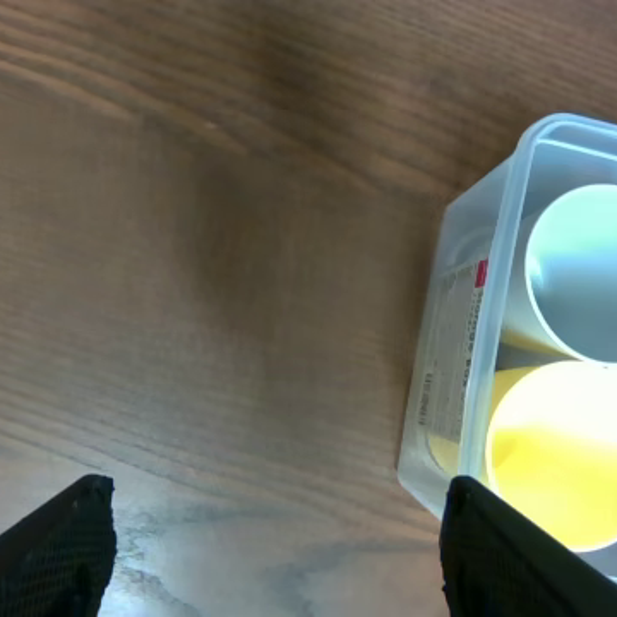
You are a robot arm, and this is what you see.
How far must the end effector move forward until its tips are level with the grey cup seen at column 605, row 273? A rough figure will do.
Around 17 centimetres

Align with the grey cup seen at column 605, row 273: left or right?
Right

